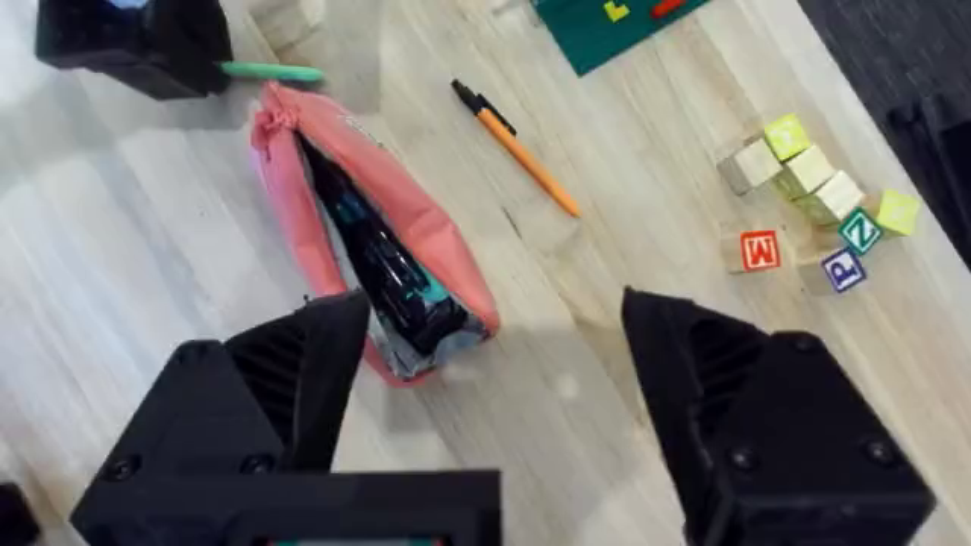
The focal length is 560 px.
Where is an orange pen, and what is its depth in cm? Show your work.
Location: (527, 160)
Edges: (454, 79), (580, 213)
Span in the image = √((580 − 454)² + (213 − 79)²) = 184 px
True span ≈ 14.6 cm
Depth = focal length × true span / span in the image = 560 × 14.6 / 184 = 44.4 cm
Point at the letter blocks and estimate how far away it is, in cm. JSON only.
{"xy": [804, 169], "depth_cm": 43.9}
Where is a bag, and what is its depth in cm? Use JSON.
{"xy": [433, 234], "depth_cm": 35.9}
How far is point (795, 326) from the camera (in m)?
0.459
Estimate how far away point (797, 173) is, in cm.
43.8
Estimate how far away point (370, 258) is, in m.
0.402
